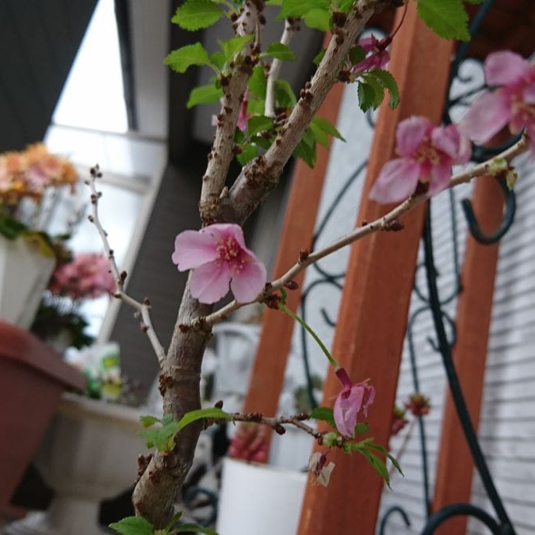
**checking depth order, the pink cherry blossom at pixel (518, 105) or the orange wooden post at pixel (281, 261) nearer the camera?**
the pink cherry blossom

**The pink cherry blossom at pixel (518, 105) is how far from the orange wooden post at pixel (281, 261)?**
65.8 centimeters

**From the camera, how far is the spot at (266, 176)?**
38.9 centimeters

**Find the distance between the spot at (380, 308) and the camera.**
56.4 centimeters

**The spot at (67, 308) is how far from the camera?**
104.4 centimeters

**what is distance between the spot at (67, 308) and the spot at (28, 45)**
34.5 centimeters

